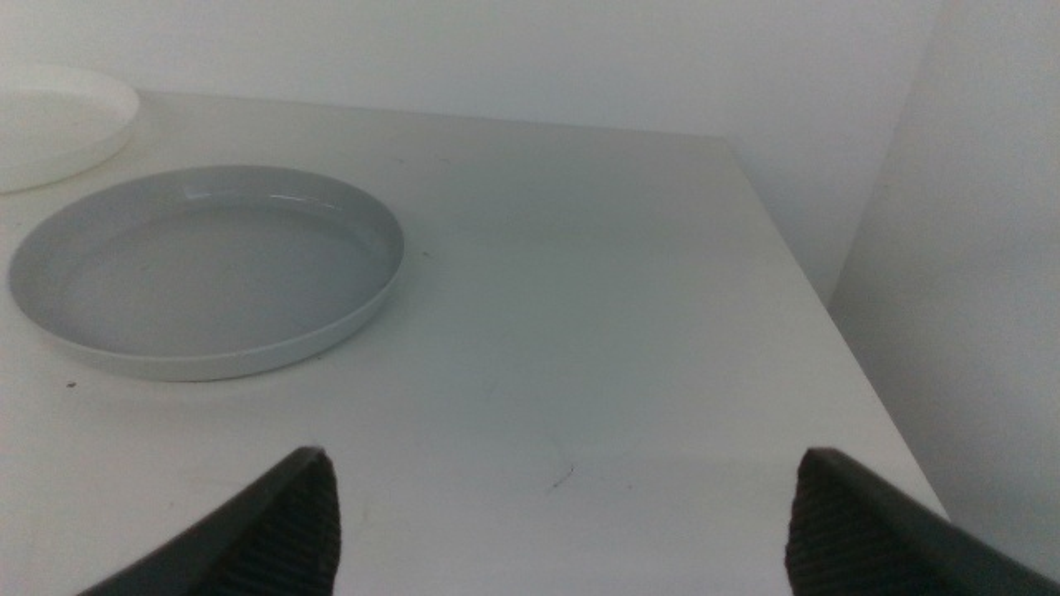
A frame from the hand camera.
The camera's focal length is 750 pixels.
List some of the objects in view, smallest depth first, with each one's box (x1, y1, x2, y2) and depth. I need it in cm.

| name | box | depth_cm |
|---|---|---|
| white round plate | [8, 166, 404, 381] | 39.7 |
| white round plate | [0, 65, 139, 192] | 53.0 |

